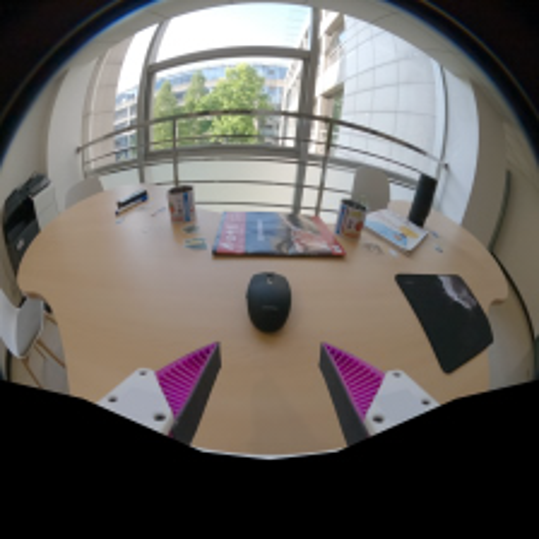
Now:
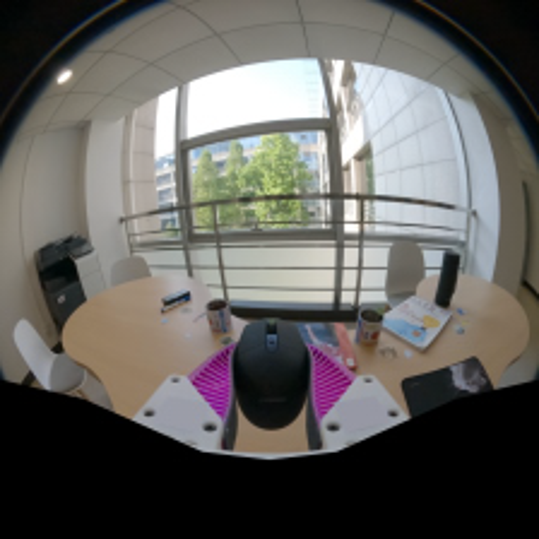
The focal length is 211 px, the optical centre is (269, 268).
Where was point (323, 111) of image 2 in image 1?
[303, 44]
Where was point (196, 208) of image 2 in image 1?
[154, 124]
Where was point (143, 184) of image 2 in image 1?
[102, 114]
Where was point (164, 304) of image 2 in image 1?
[119, 206]
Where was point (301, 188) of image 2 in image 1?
[269, 106]
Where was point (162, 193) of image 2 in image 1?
[121, 116]
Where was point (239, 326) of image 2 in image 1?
[205, 215]
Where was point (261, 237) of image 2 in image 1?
[218, 151]
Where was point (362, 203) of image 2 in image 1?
[330, 126]
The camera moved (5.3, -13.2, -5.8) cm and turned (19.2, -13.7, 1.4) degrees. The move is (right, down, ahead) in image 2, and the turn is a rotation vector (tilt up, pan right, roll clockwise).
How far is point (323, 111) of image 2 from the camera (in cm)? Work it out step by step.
In image 1: (303, 44)
Lens distortion: too large to triangulate
Estimated depth: about 145.2 cm
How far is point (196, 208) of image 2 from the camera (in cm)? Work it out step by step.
In image 1: (154, 124)
Lens distortion: too large to triangulate
Estimated depth: about 198.0 cm
